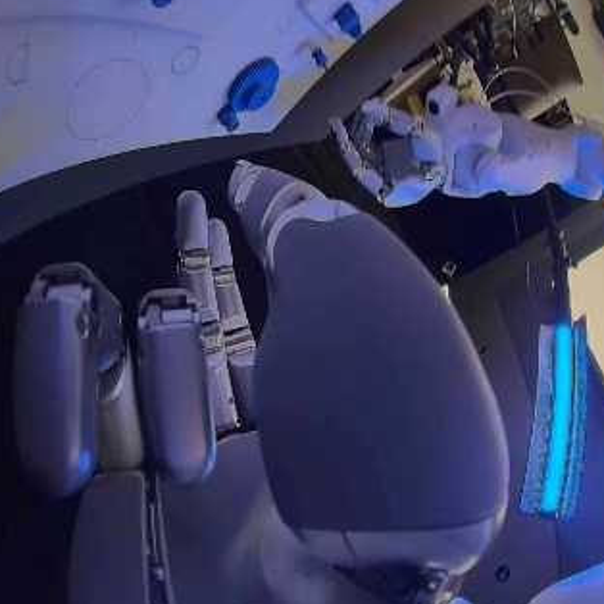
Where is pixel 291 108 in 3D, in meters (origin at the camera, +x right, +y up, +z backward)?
(-0.015, 0.246, -0.367)

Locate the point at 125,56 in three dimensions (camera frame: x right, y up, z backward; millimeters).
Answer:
(-110, 122, -109)

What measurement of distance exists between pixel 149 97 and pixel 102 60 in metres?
0.058

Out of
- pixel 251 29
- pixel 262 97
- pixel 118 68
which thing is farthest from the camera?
pixel 262 97

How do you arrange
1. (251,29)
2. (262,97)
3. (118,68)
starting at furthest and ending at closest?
(262,97), (251,29), (118,68)

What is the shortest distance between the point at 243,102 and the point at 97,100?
15.0cm

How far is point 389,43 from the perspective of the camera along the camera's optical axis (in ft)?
1.176

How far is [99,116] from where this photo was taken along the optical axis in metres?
0.132

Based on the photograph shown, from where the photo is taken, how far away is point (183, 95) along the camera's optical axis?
7.15 inches

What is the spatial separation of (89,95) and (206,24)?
88 mm

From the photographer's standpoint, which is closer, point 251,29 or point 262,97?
point 251,29

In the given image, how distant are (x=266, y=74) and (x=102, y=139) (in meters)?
0.162

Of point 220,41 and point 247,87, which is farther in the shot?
point 247,87

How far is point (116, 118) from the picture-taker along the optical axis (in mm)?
147

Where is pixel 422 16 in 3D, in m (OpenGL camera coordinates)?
(0.216, 0.388, -0.311)

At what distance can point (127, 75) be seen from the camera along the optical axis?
0.403 ft

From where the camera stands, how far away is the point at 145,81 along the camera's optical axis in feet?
0.457

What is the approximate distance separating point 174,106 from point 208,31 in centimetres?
7.6

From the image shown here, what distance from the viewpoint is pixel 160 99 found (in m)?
0.166

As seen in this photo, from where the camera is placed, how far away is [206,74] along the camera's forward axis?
17.8 centimetres

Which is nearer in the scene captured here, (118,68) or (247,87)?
(118,68)

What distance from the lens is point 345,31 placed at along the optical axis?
0.661ft

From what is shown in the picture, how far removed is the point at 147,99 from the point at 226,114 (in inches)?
3.92
